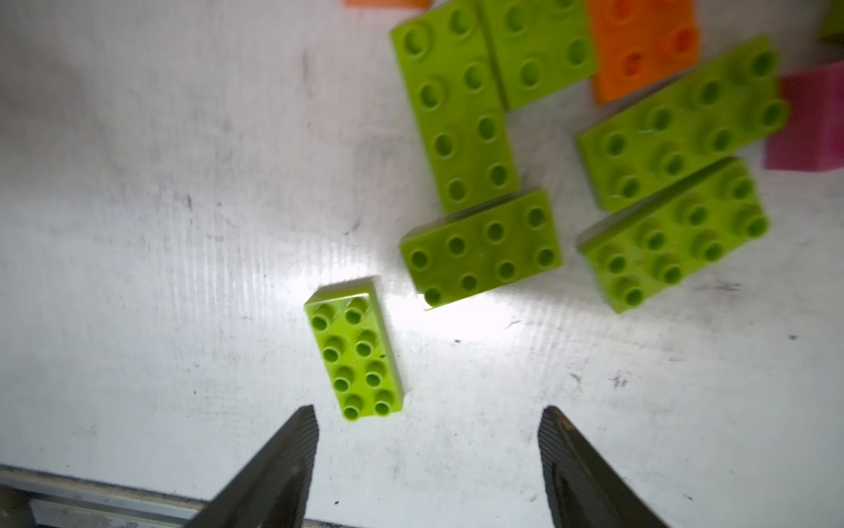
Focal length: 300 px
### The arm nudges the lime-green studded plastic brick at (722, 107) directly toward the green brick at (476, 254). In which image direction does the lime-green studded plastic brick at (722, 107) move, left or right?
left

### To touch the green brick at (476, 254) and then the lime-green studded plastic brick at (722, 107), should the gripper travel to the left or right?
right

